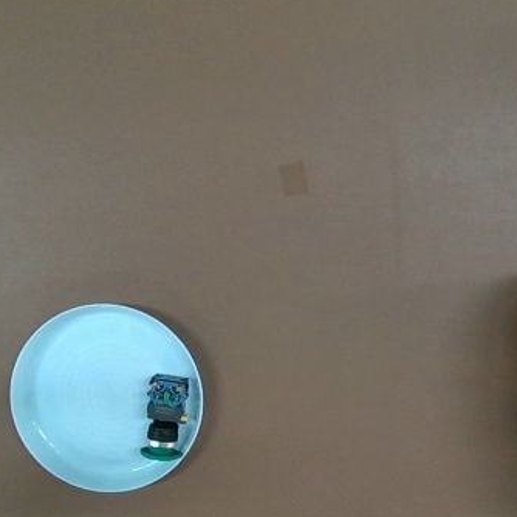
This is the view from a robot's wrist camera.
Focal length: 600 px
The span of the blue plate from edge to edge is 18.5 centimeters.
Along the camera's viewing axis, the blue plate is 59.2 centimeters out.
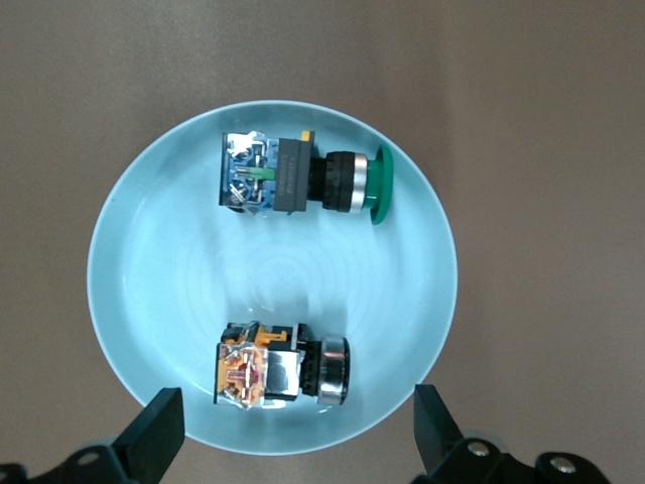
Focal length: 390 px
Along the camera's viewing axis, the blue plate is 20.9 centimeters out.
